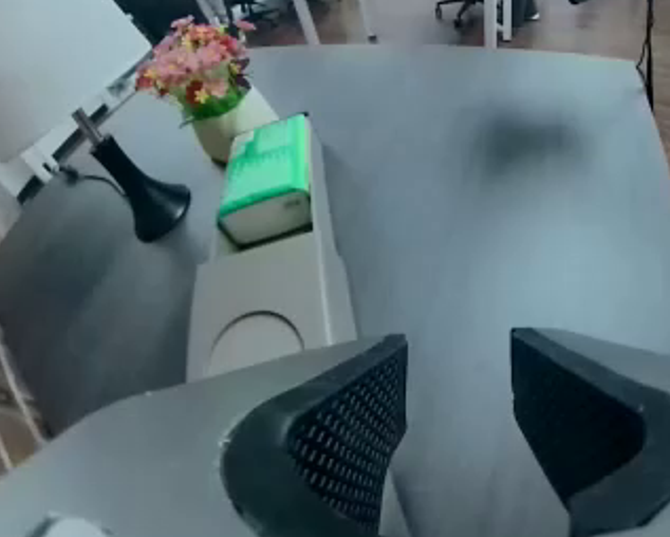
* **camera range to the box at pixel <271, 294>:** 26 centimetres.
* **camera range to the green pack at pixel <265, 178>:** 32 centimetres.
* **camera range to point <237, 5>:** 273 centimetres.
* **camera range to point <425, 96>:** 42 centimetres.
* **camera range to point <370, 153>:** 40 centimetres.
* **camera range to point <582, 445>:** 7 centimetres.
